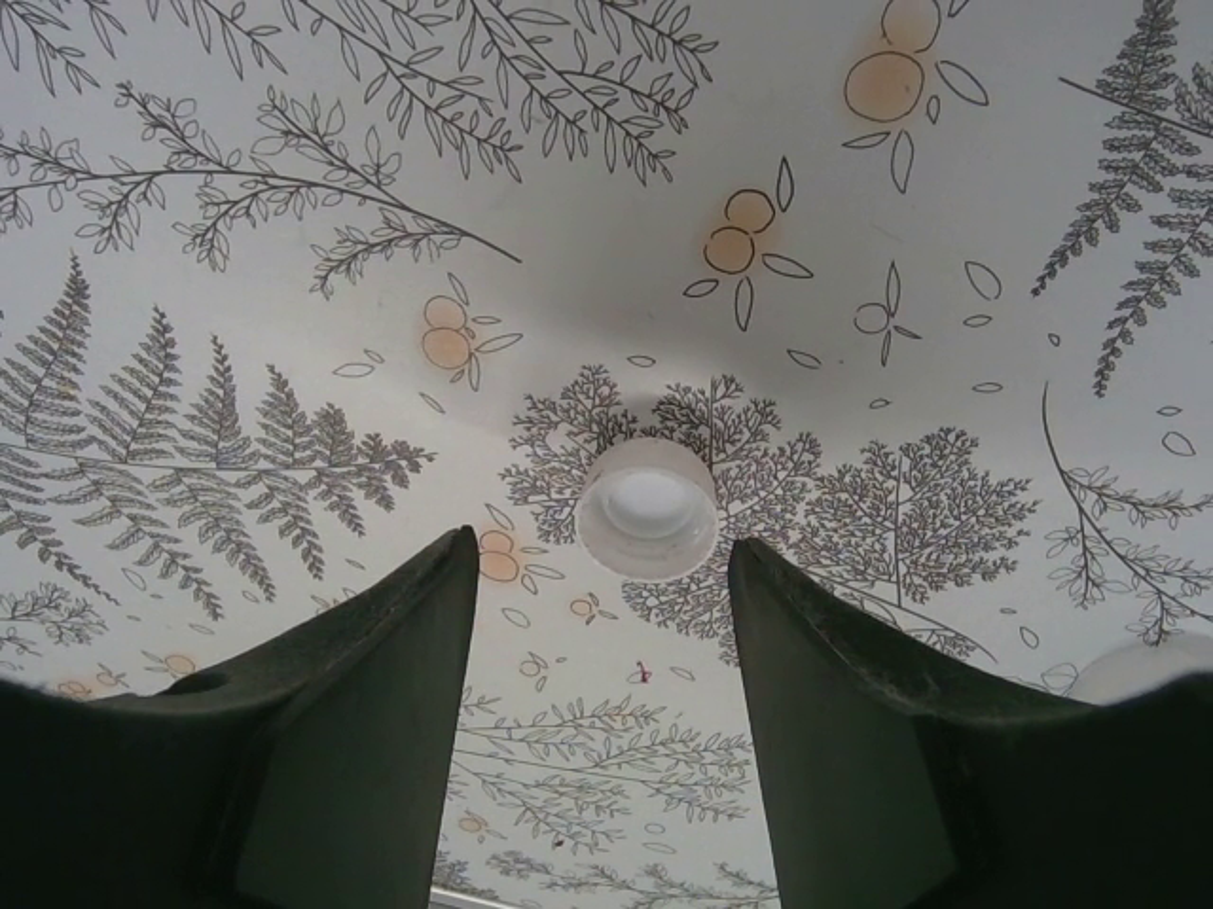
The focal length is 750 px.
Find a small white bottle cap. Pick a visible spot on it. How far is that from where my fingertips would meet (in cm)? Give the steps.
Where the fingertips would meet: at (601, 547), depth ≈ 14.9 cm
Small white bottle cap: at (647, 510), depth ≈ 16.6 cm
Ahead = object depth − fingertip depth = 16.6 − 14.9 = 1.7 cm
Right of the fingertips ≈ 1.0 cm
Down from the fingertips ≈ -0.6 cm
Straight-line distance = √(ahead² + right² + down²) = √(1.7² + 1.0² + (-0.6)²) = 2.1 cm
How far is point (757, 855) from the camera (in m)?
0.247
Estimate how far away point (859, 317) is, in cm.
14.6
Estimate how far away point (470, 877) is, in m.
0.270
